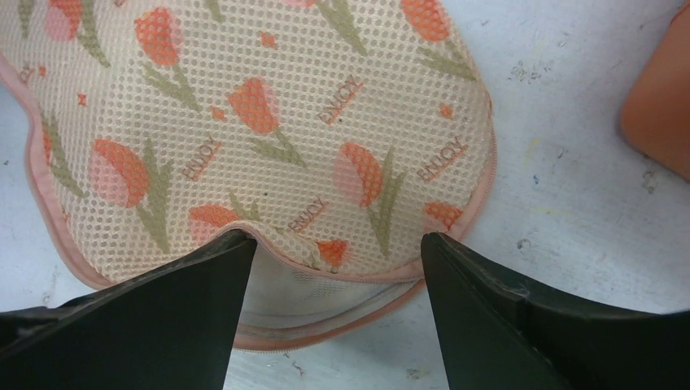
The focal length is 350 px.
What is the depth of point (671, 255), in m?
0.161
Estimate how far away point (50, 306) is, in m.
0.186
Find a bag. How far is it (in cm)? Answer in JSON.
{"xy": [274, 118], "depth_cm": 14.8}
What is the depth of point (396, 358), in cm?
17.2
